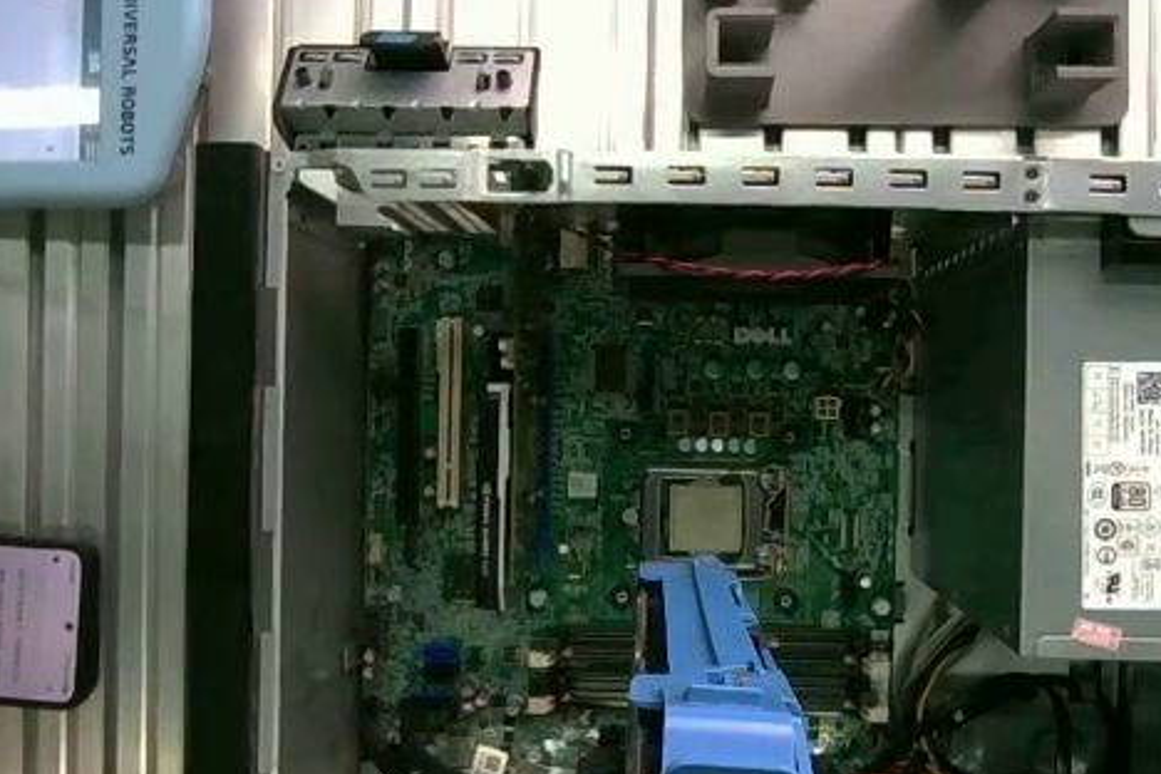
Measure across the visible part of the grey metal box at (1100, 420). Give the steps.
Real size ~ 12.4 cm
Edges: (1095, 653), (1105, 256)
Size in the image = sqrt((1105 - 1095)**2 + (653 - 256)**2) = 397 px
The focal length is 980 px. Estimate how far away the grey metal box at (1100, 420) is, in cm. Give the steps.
Distance from the camera = focal length * real size / size in the image = 980 * 12.4 / 397 = 30.6 cm
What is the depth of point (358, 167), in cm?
29.5
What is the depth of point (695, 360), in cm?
44.9
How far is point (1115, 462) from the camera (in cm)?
30.5
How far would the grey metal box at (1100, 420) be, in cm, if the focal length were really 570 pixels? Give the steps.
Distance from the camera = focal length * real size / size in the image = 570 * 12.4 / 397 = 17.8 cm
